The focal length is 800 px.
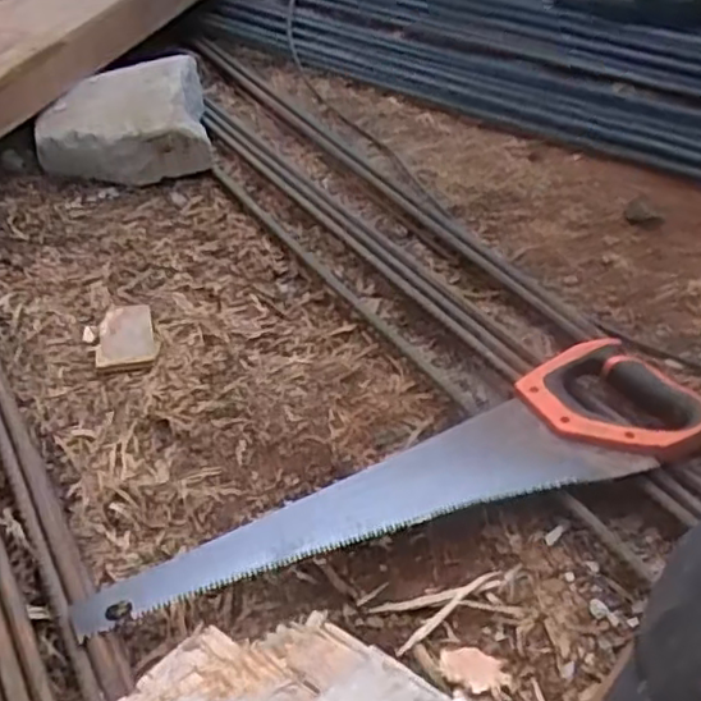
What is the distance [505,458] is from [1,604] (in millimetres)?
383

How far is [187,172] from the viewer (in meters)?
0.996

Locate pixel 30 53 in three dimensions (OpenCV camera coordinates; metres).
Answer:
(-0.388, -0.360, 0.944)

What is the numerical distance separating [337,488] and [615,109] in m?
0.862

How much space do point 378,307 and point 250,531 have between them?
339mm

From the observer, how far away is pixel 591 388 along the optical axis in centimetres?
76.3

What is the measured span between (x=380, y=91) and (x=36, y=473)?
0.847 m

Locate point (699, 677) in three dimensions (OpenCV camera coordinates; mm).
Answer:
(177, 166, 414)

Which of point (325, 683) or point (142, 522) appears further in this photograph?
point (142, 522)

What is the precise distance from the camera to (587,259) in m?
0.934

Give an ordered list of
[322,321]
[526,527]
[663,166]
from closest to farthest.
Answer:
1. [526,527]
2. [322,321]
3. [663,166]

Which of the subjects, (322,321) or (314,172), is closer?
(322,321)

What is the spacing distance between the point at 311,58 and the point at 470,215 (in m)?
0.480

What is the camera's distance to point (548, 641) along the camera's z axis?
22.45 inches

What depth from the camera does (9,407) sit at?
67.1 cm

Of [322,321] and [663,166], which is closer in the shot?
[322,321]

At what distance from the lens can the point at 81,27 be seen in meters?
1.049

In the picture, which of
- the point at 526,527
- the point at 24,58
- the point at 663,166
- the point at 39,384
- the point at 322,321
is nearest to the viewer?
the point at 526,527

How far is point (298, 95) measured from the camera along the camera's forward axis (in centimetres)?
119.8

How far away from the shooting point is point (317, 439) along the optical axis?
2.303 ft

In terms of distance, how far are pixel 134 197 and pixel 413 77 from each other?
53.1 centimetres

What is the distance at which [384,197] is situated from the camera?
3.260ft

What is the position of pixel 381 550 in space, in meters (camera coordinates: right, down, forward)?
(0.025, 0.157, 0.632)
